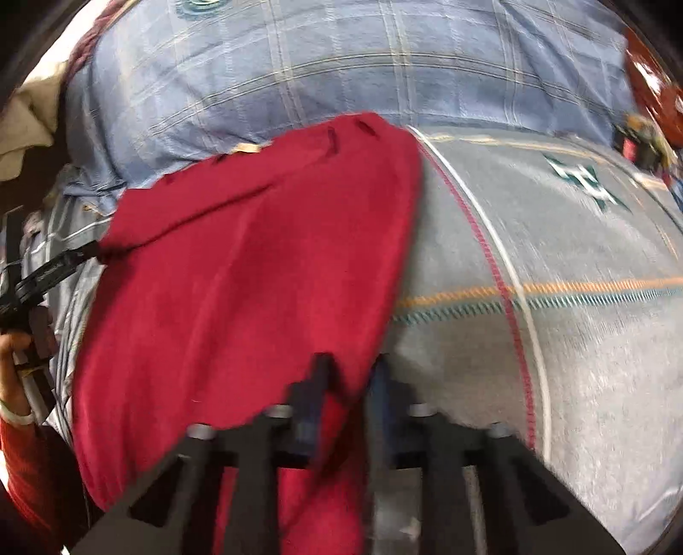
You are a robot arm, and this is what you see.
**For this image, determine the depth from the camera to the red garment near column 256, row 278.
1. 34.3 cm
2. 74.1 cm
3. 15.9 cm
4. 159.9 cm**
3

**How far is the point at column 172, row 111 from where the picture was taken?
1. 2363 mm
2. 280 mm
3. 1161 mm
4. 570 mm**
2

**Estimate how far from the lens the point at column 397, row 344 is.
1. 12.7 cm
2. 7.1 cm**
1

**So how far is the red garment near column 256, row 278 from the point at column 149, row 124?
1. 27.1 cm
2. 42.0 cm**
2

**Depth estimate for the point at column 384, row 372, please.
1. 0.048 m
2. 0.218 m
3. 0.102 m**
3

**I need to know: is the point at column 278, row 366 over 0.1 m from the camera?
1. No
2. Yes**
2

